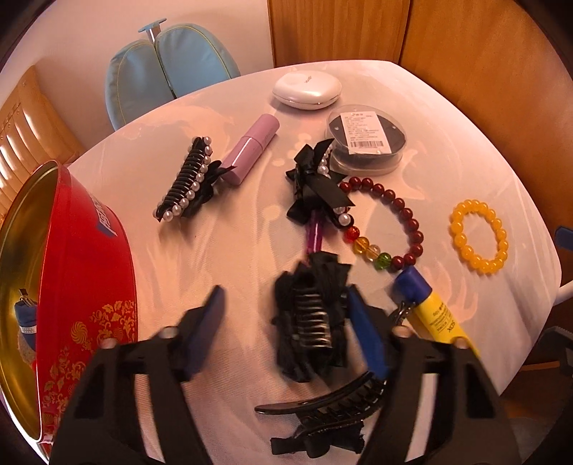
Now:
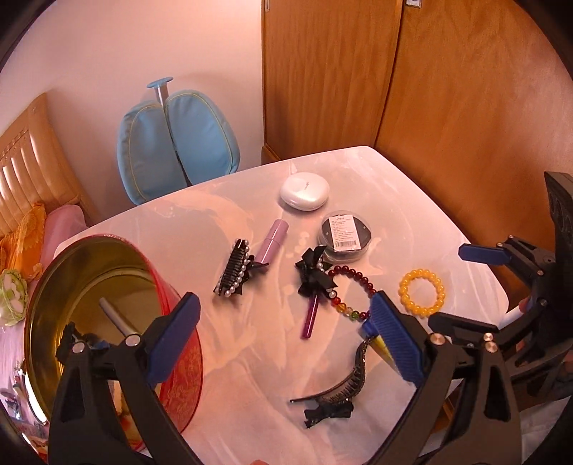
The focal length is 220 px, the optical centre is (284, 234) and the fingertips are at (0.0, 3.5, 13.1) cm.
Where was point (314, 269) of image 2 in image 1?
[314, 174]
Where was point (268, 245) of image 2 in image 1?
[243, 145]
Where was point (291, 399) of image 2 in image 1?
[259, 406]
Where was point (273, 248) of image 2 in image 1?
[252, 149]
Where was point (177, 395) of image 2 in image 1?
[76, 376]
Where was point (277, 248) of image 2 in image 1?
[259, 151]
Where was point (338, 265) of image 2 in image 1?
[356, 177]
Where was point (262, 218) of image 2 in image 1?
[245, 121]
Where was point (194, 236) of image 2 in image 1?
[156, 152]
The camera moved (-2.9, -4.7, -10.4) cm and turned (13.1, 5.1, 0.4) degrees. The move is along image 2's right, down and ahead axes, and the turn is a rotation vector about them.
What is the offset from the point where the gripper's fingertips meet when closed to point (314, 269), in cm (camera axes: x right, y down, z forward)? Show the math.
Same point in image 1: (314, 174)
Lens distortion: small
Corrected for the turn = (314, 174) rotated by (-13.1, -5.1, -0.4) degrees = (293, 226)
Shift in y = 226 - 269 = -43 px
Pixels from centre = 226 - 234 = -8 px
Depth = (focal length * move down - pixels from centre * move ahead) / shift = (220 * (-4.7) - (-8) * (-10.4)) / (-43) = (-1034 - 83.2) / (-43) = -1117.2 / (-43) = 26.0 cm
Right of the camera = (x - centre x) * depth / focal length = (314 - 284) * 26.0 / 220 = 3.5 cm
Down from the camera = (y - centre y) * depth / focal length = (269 - 234) * 26.0 / 220 = 4.1 cm
From the fingertips = (right, down, depth) - fingertips = (3.5, 4.1, 26.0) - (0.0, 3.5, 13.1) = (3.5, 0.6, 12.9) cm
Would closing now pinch that exact spot? no
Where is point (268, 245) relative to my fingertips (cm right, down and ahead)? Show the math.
Same point in image 1: (243, 145)
Lens distortion: too large to triangulate
Depth ≈ 27.8 cm
Right of the camera = (x - centre x) * depth / focal length = (268 - 284) * 27.8 / 220 = -2.0 cm
Down from the camera = (y - centre y) * depth / focal length = (245 - 234) * 27.8 / 220 = 1.4 cm
From the fingertips = (right, down, depth) - fingertips = (-2.0, 1.4, 27.8) - (0.0, 3.5, 13.1) = (-2.0, -2.1, 14.7) cm
Would closing now pinch that exact spot? no
